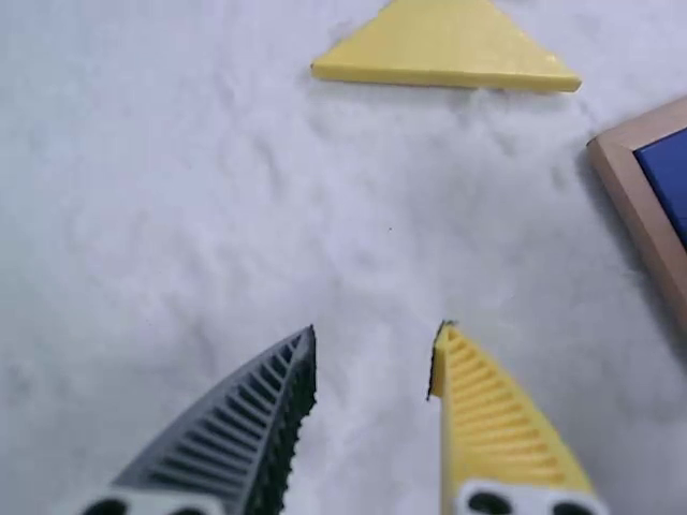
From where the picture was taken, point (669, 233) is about 14.9 centimeters away.
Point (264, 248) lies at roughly 15.8 centimeters from the camera.
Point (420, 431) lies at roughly 15.4 centimeters from the camera.
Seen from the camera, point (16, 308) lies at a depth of 16.2 centimeters.
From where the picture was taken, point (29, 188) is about 16.5 centimeters away.
